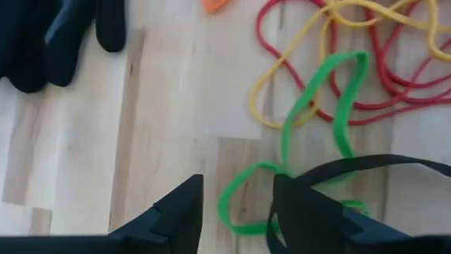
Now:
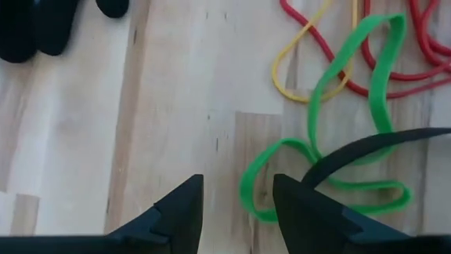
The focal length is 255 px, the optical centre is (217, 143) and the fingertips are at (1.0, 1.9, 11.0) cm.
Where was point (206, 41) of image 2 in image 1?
[193, 73]
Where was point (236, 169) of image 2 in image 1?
[218, 188]
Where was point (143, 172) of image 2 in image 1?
[140, 190]
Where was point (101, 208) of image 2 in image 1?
[104, 220]
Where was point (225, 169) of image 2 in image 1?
[210, 188]
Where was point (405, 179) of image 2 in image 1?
[368, 200]
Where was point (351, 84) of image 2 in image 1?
[320, 112]
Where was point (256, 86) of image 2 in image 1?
[236, 114]
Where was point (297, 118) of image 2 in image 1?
[273, 143]
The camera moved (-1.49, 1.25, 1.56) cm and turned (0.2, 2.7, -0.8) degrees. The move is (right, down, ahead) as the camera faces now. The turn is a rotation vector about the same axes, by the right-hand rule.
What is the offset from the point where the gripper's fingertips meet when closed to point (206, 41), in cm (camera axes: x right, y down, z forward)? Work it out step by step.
In image 1: (193, 73)
Lens distortion: small
Without the rotation = (193, 73) rotated by (-0.2, -2.7, 0.8) degrees = (182, 73)
Parallax in y = 73 − 41 = 32 px
Pixels from centre = 73 − 143 = -70 px
Depth = (focal length × move down − pixels from centre × move ahead) ÷ parallax = (255 × 1.25 − (-70) × 1.56) ÷ 32 = (318.75 − (-109.2)) ÷ 32 = 427.95 ÷ 32 = 13.4 cm
Right of the camera = (x − centre x) × depth ÷ focal length = (206 − 217) × 13.4 ÷ 255 = -0.6 cm
Down from the camera = (y − centre y) × depth ÷ focal length = (41 − 143) × 13.4 ÷ 255 = -5.4 cm
Offset = (right, down, depth) − fingertips = (-0.6, -5.4, 13.4) − (1.0, 1.9, 11.0) = (-1.6, -7.3, 2.4) cm
Would closing now pinch that exact spot? no
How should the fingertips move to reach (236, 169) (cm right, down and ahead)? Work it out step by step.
In image 1: (218, 188)
Lens distortion: small
Without the rotation = (218, 188) rotated by (-0.2, -2.7, 0.8) degrees = (205, 189)
Parallax in x = 205 − 236 = -31 px
Pixels from centre = 205 − 217 = -12 px
Depth = (focal length × move right − pixels from centre × move ahead) ÷ parallax = (255 × (-1.49) − (-12) × 1.56) ÷ (-31) = (-379.95 − (-18.72)) ÷ (-31) = -361.23 ÷ (-31) = 11.7 cm
Right of the camera = (x − centre x) × depth ÷ focal length = (236 − 217) × 11.7 ÷ 255 = 0.9 cm
Down from the camera = (y − centre y) × depth ÷ focal length = (169 − 143) × 11.7 ÷ 255 = 1.2 cm
Offset = (right, down, depth) − fingertips = (0.9, 1.2, 11.7) − (1.0, 1.9, 11.0) = (-0.1, -0.7, 0.7) cm
Would closing now pinch that exact spot? maybe
